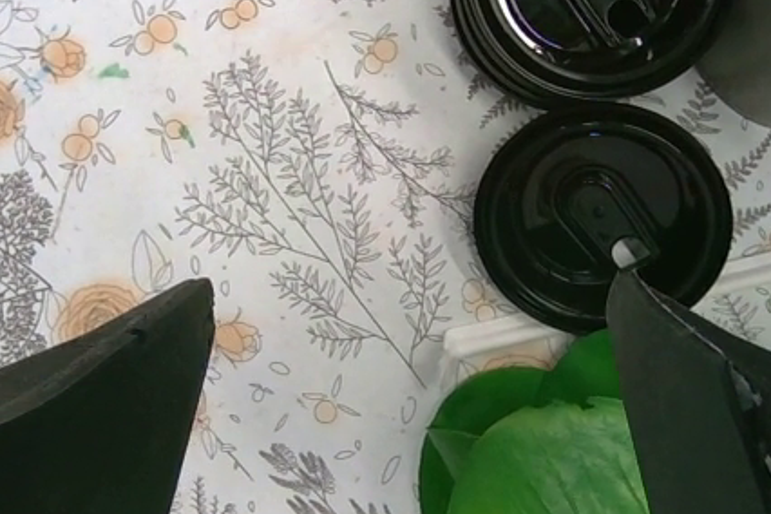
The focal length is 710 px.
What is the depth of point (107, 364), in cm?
9.9
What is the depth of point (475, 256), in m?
0.289
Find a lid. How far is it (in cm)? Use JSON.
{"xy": [590, 192], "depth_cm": 26.7}
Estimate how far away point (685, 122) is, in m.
0.289
